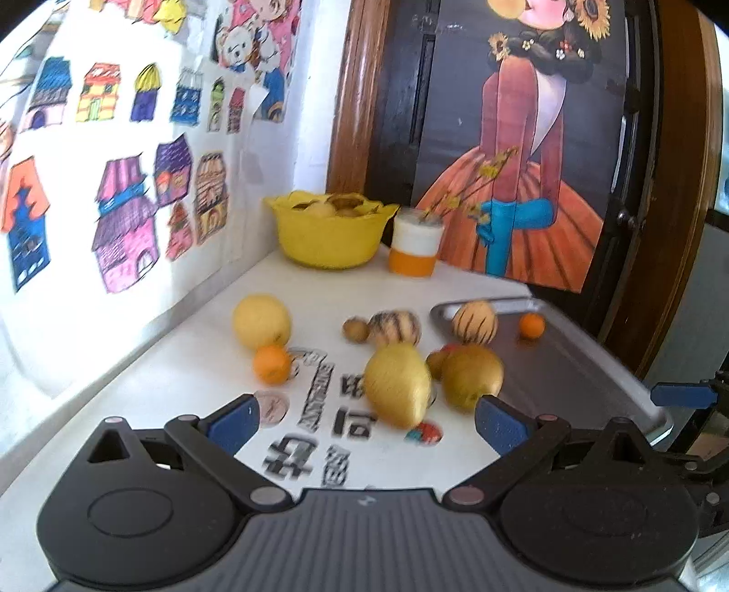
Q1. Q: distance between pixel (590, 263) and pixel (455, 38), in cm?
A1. 74.7 cm

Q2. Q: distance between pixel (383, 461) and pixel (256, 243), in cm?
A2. 39.8 cm

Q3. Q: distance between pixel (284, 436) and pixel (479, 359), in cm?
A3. 16.4 cm

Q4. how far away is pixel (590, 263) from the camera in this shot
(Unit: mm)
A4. 861 mm

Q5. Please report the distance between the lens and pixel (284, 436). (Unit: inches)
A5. 9.0 in

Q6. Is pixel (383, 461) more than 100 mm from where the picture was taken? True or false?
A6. True

